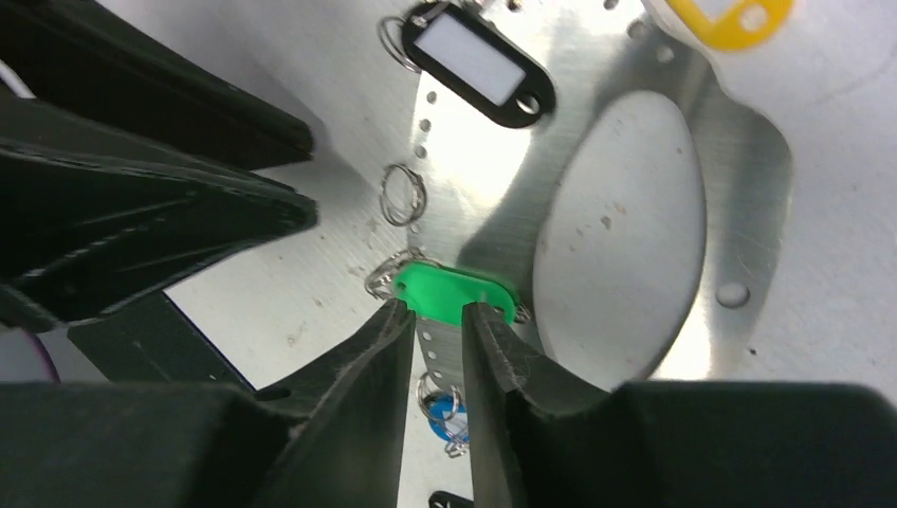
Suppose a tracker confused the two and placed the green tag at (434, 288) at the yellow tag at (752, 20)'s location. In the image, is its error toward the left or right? right
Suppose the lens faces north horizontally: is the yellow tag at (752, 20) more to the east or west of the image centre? east
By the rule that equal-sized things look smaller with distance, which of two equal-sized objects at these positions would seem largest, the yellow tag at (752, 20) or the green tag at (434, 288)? the yellow tag
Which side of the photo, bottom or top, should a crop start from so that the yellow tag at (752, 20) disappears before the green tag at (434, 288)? top
